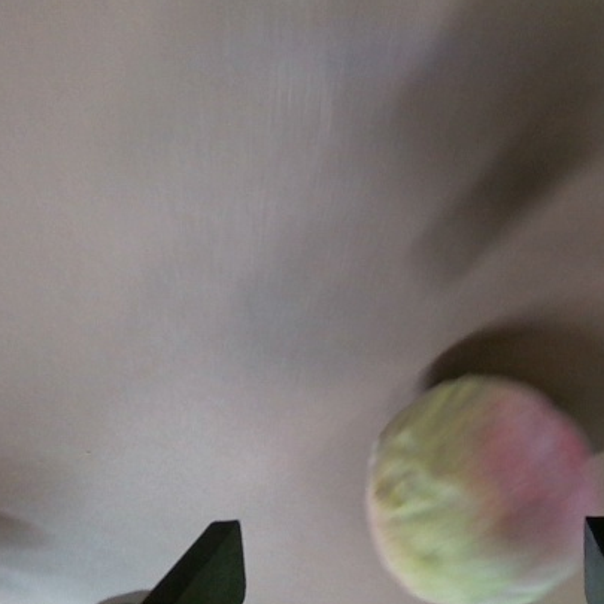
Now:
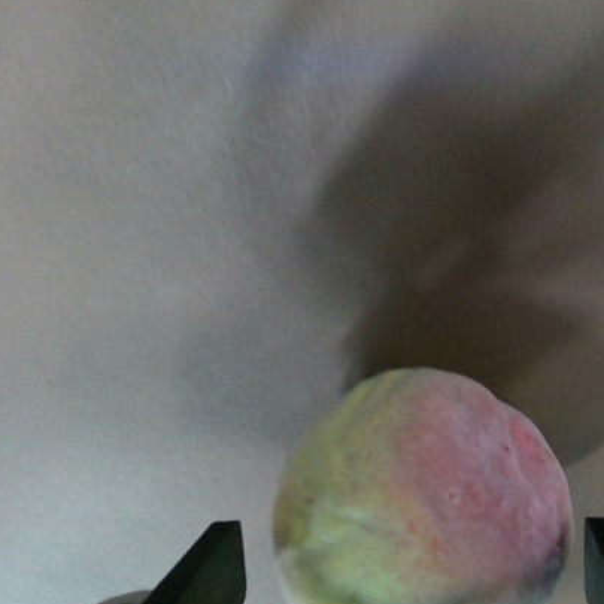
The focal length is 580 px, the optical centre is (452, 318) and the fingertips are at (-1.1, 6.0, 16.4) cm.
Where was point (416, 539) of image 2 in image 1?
[488, 514]
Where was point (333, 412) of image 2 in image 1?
[426, 403]
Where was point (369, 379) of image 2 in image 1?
[453, 379]
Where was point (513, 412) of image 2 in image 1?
[565, 419]
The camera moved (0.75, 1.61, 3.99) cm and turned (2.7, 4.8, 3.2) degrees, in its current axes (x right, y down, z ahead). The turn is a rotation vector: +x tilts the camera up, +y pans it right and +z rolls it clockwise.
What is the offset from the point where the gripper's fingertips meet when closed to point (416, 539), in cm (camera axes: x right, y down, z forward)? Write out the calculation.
In image 1: (488, 514)
Lens distortion: small
Corrected for the turn = (488, 514) rotated by (-2.7, -4.8, -3.2) degrees = (451, 543)
Shift in x = 451 − 416 = 35 px
Pixels from centre = 451 − 452 = -1 px
Depth = (focal length × move right − pixels from centre × move ahead) ÷ shift = (580 × 0.75 − (-1) × 3.99) ÷ 35 = (435 − (-3.99)) ÷ 35 = 438.99 ÷ 35 = 12.5 cm
Right of the camera = (x − centre x) × depth ÷ focal length = (416 − 452) × 12.5 ÷ 580 = -0.8 cm
Down from the camera = (y − centre y) × depth ÷ focal length = (539 − 318) × 12.5 ÷ 580 = 4.8 cm
Offset = (right, down, depth) − fingertips = (-0.8, 4.8, 12.5) − (-1.1, 6.0, 16.4) = (0.3, -1.2, -3.9) cm
If I closed now, would that point be between the fingertips? maybe
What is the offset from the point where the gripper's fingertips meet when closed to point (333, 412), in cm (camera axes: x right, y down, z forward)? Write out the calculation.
In image 1: (426, 403)
Lens distortion: small
Corrected for the turn = (426, 403) rotated by (-2.7, -4.8, -3.2) degrees = (382, 435)
Shift in x = 382 − 333 = 49 px
Pixels from centre = 382 − 452 = -70 px
Depth = (focal length × move right − pixels from centre × move ahead) ÷ shift = (580 × 0.75 − (-70) × 3.99) ÷ 49 = (435 − (-279.3)) ÷ 49 = 714.3 ÷ 49 = 14.6 cm
Right of the camera = (x − centre x) × depth ÷ focal length = (333 − 452) × 14.6 ÷ 580 = -3.0 cm
Down from the camera = (y − centre y) × depth ÷ focal length = (412 − 318) × 14.6 ÷ 580 = 2.4 cm
Offset = (right, down, depth) − fingertips = (-3.0, 2.4, 14.6) − (-1.1, 6.0, 16.4) = (-1.9, -3.6, -1.8) cm
If I closed now, would that point be between the fingertips? no
